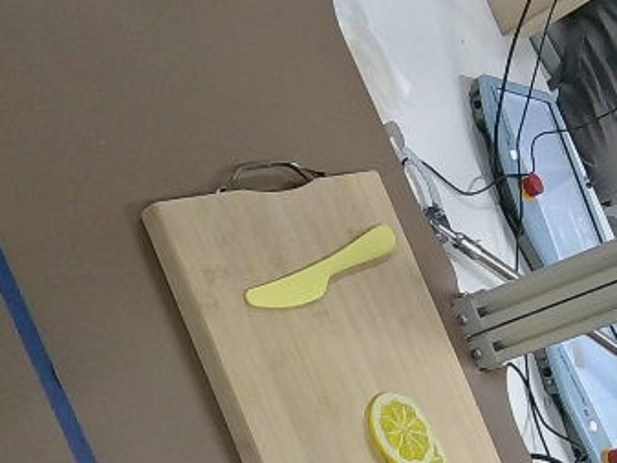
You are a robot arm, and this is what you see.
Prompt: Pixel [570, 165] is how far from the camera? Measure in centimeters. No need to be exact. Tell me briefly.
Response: It's roughly 124 centimetres from the lens.

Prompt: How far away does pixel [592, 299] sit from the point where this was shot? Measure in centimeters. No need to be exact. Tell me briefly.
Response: It's about 65 centimetres away.

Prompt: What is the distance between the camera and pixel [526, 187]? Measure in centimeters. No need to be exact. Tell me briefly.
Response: About 109 centimetres from the camera.

